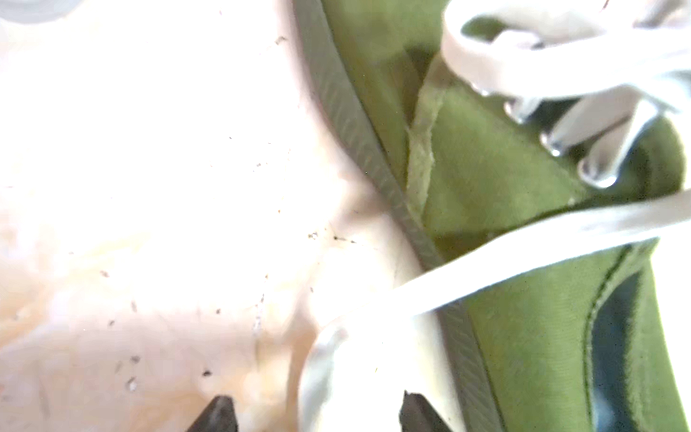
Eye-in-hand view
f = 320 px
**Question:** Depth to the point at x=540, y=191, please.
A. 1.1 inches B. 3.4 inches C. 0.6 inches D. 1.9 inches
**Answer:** B

